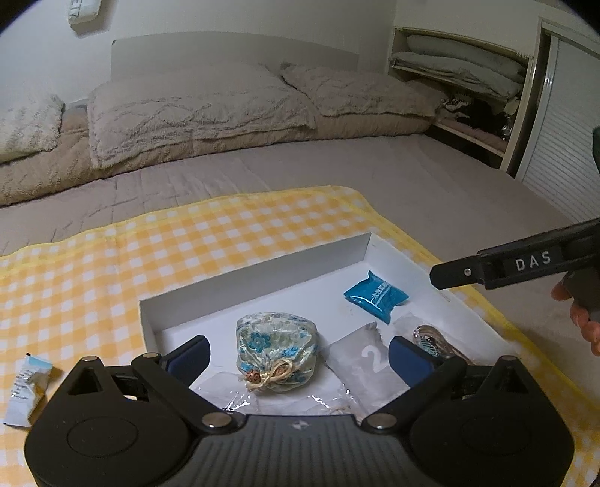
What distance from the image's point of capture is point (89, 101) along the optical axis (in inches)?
22.62

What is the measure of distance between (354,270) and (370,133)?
85.1 centimetres

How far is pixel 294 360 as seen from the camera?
9.14 inches

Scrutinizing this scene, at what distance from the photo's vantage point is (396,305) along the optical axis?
0.35 metres

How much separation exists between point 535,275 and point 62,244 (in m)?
0.60

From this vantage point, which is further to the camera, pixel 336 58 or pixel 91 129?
pixel 336 58

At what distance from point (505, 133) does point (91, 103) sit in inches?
66.20

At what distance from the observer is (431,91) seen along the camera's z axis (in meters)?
1.19

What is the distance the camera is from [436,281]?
187mm

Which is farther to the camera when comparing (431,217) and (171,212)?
(431,217)

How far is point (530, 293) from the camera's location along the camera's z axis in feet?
1.33

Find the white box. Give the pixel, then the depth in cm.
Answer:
[263, 279], 32.5 cm

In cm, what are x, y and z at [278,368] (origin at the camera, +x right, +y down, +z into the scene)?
(-1.8, 7.9, 22.2)

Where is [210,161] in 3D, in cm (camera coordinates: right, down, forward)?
(-23.7, -29.6, 67.1)

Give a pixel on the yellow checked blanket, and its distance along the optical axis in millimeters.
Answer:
(94, 270), 330 millimeters

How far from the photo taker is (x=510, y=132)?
888mm

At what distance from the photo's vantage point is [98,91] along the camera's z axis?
1.925 feet

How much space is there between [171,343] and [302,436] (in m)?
0.25

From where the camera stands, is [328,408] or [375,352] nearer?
[328,408]
